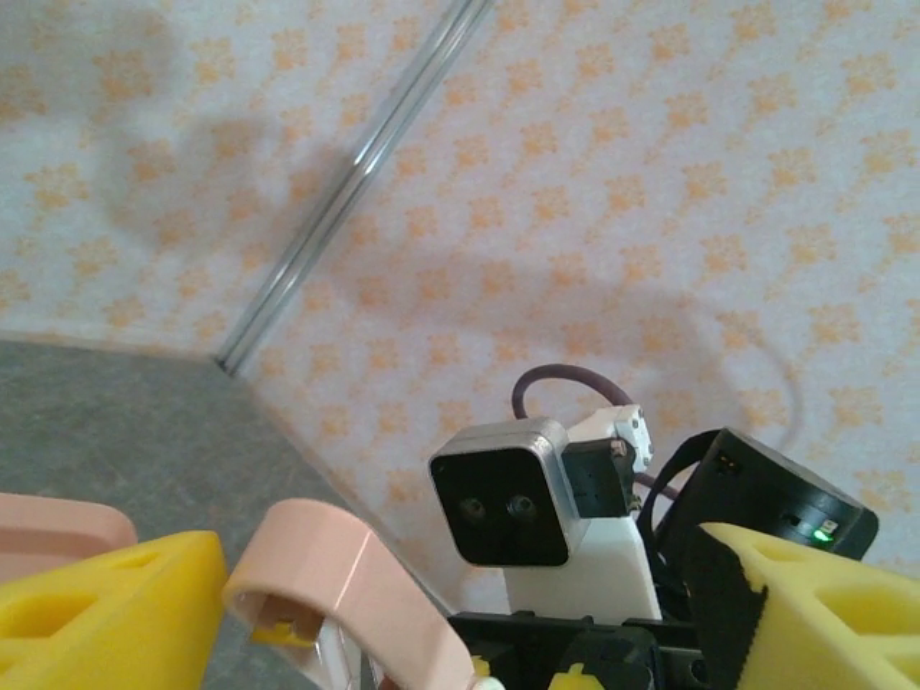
Quick one: fingertip distance to the raised pink lid at (345, 577)? I need it in centimeters. Answer in JSON.
Answer:
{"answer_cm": 1.9}
